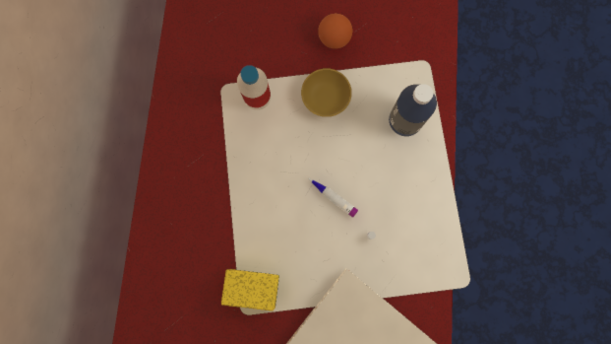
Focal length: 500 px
Is the bowl at x=326, y=93 in excess of 2000 mm from the lens? (Y/N)
Answer:
N.
What depth does the camera see the box at x=359, y=342 at? In mm, please. Answer in a sentence.
Answer:
The z-distance from the camera to the box at x=359, y=342 is 847 mm.
Assess if point x=456, y=335 is at a larger distance from the camera than point x=268, y=101. (Y/N)
Answer:
Y.
How much distance separates the camera from the bottle at x=412, y=109? In mm, please. Answer in a sentence.
Answer:
The camera sees the bottle at x=412, y=109 at a depth of 822 mm.
Range to point x=310, y=270? In mm, please. Answer in a sentence.
Answer:
Point x=310, y=270 has a depth from the camera of 909 mm.
Where along the depth axis is point x=320, y=318, counting from the camera? In mm, please. Answer in a sentence.
Answer:
The depth at point x=320, y=318 is 855 mm.
For this image, determine the depth of point x=75, y=24. In mm, please. Answer in a sentence.
Answer:
The distance between the lens and point x=75, y=24 is 895 mm.
Are the camera and point x=399, y=339 separated by more than 1000 mm? (Y/N)
Answer:
N.
